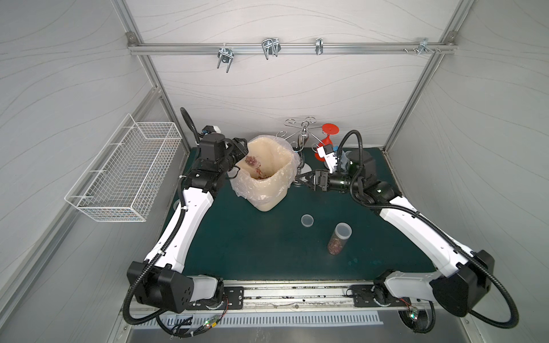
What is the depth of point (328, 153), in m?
0.644
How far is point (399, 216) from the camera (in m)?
0.493
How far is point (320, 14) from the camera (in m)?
0.752
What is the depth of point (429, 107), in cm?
93.3
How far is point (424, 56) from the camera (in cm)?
87.6
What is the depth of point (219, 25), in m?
0.786
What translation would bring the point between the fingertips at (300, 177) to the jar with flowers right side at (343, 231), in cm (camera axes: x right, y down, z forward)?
15.6, 19.3, 4.2
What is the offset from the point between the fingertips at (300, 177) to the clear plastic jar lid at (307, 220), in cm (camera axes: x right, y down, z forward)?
5.5, 20.9, 24.8
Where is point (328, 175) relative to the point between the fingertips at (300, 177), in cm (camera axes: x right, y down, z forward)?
7.6, -0.9, -7.5
